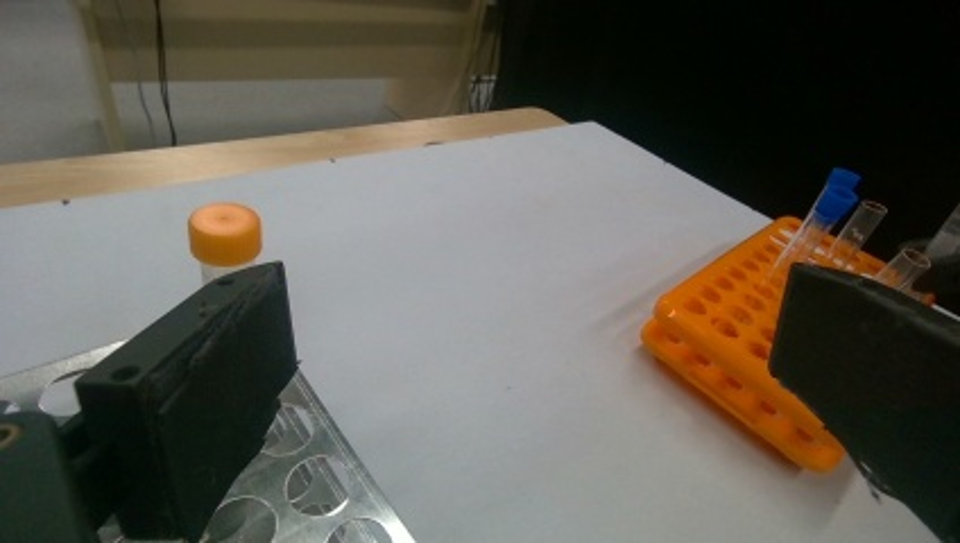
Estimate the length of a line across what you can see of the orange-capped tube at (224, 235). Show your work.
Real size ≈ 2.4 cm
Endpoints: (189, 250), (260, 222)
Apparent size = √((260 − 189)² + (250 − 222)²) = 76 px
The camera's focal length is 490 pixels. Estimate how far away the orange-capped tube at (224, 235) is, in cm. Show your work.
Distance from the camera = focal length × real size / apparent size = 490 × 2.4 / 76 = 15.5 cm
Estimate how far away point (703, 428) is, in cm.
29.2
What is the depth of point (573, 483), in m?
0.248
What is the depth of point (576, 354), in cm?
32.2
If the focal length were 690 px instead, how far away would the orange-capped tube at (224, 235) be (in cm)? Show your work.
Distance from the camera = focal length × real size / apparent size = 690 × 2.4 / 76 = 21.8 cm
